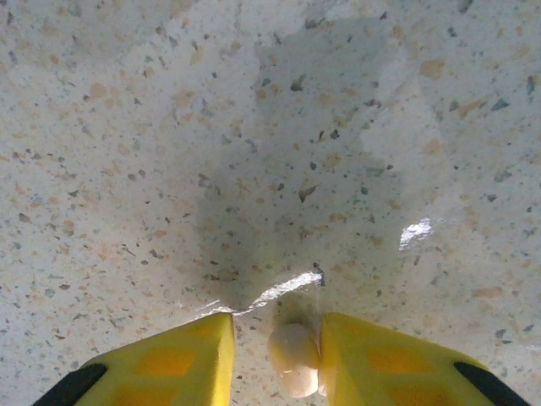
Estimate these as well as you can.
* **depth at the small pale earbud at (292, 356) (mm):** 91
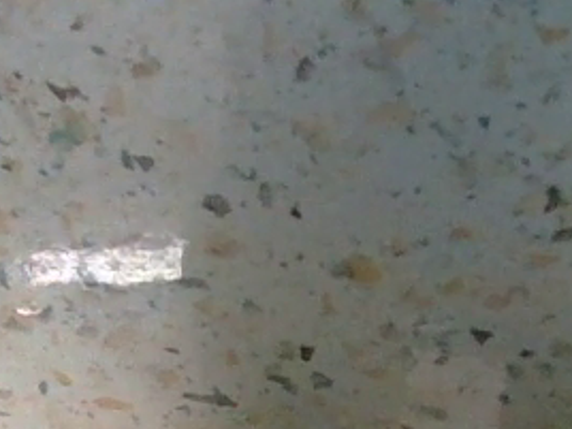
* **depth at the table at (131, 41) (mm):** 70
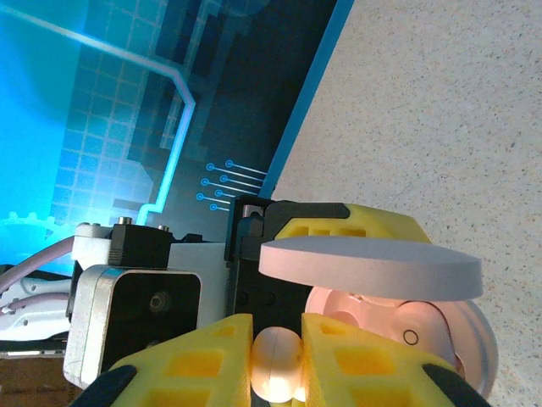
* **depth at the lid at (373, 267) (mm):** 69
